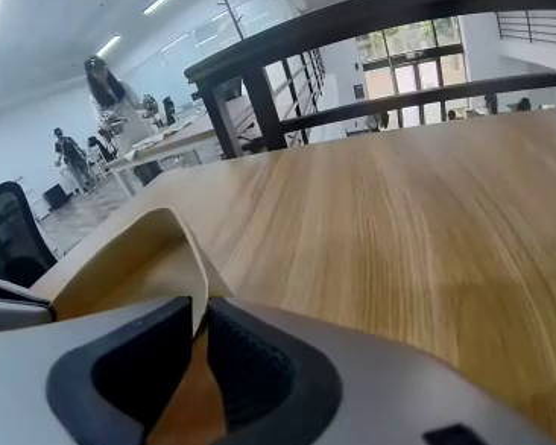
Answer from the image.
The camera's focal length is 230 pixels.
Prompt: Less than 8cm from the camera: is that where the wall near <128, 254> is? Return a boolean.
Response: false

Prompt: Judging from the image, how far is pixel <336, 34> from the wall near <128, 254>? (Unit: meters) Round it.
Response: It's about 0.56m.

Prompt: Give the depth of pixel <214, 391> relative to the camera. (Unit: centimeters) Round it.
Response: I'd estimate 16cm.

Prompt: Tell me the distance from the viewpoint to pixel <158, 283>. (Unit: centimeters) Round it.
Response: Estimated at 15cm.

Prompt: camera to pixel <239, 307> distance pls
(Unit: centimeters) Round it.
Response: Depth: 10cm.

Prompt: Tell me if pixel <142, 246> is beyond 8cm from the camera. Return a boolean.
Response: true

